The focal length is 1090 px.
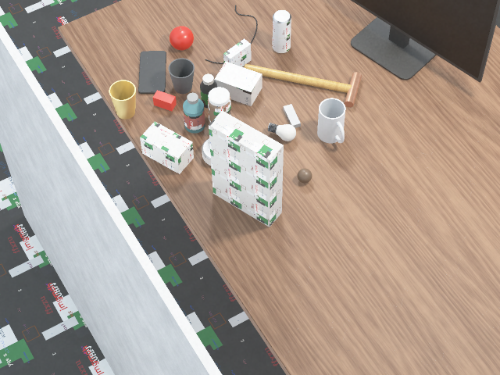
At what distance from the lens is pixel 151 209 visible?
3.89 meters

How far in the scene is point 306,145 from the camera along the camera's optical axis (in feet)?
9.83

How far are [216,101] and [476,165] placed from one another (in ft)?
2.37

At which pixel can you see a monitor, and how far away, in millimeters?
(428,34), 3038 millimeters

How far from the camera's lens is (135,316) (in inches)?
100.12

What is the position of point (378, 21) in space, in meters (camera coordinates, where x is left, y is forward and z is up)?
(-0.382, 3.240, 0.494)

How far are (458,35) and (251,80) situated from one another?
0.58 metres

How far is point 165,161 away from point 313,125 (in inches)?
16.91

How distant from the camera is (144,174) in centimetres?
397.3

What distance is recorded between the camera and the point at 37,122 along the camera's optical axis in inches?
101.32

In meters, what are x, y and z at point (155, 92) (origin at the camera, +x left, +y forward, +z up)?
(0.270, 3.098, 0.270)

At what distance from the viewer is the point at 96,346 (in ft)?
11.76

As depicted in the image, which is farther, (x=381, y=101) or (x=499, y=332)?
(x=381, y=101)

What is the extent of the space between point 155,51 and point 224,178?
1.867ft

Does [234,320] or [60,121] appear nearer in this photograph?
[60,121]

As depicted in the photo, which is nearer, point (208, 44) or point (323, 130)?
point (323, 130)

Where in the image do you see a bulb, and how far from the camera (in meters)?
(283, 131), 2.973 meters

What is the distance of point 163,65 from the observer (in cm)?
315.4

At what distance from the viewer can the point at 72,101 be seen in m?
4.17
